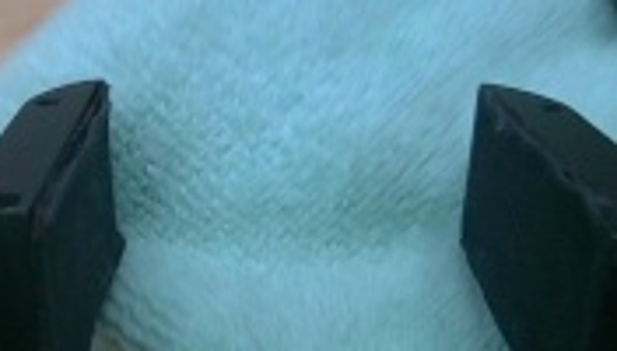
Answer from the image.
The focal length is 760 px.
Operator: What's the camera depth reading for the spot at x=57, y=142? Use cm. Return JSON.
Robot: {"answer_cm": 8.0}
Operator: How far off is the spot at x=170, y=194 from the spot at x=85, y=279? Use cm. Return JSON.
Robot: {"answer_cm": 2.0}
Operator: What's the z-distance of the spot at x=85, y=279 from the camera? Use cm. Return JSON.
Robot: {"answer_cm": 8.2}
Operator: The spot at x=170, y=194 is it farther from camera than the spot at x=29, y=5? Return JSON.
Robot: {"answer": false}
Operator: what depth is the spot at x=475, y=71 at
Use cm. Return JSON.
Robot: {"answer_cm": 11.4}
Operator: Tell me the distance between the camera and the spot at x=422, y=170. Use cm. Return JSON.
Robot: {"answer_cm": 10.6}
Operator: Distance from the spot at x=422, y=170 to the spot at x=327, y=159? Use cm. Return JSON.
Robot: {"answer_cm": 1.3}
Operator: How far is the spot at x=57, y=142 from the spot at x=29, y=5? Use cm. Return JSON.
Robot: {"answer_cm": 6.7}
